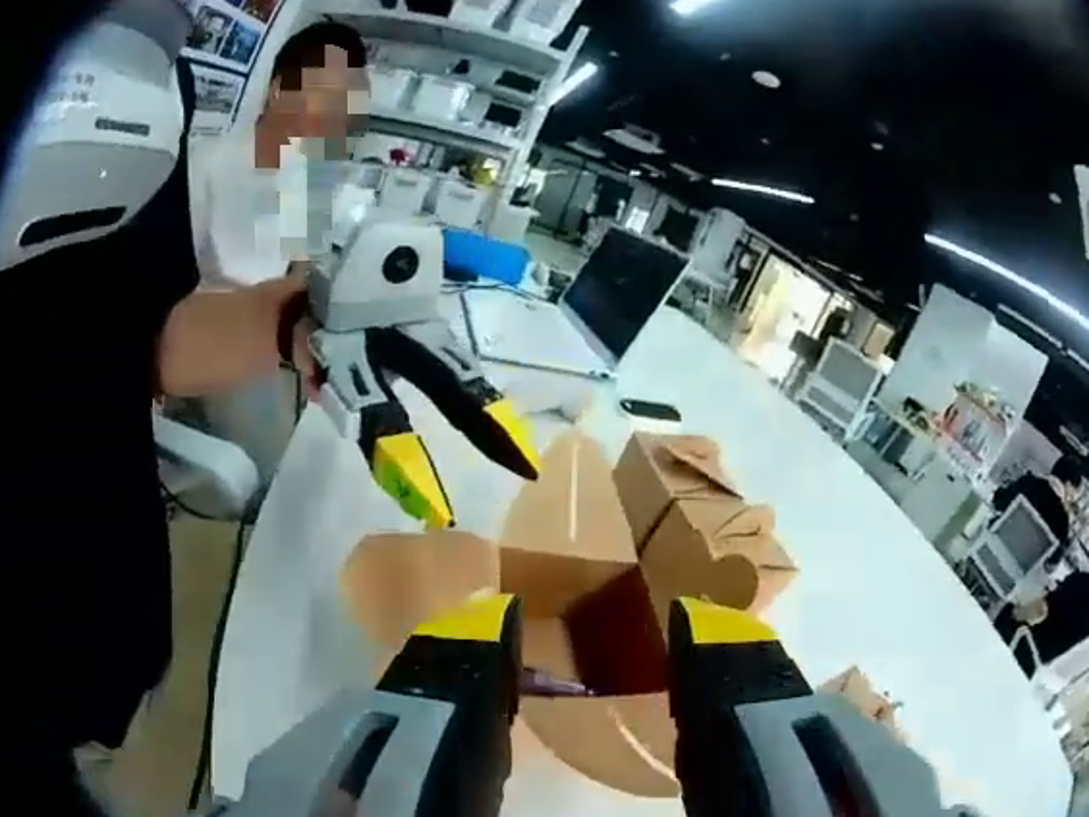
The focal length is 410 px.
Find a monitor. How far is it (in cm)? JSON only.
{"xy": [630, 273], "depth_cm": 77.4}
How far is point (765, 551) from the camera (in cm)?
31.7
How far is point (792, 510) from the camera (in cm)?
58.1
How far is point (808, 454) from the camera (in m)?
0.84
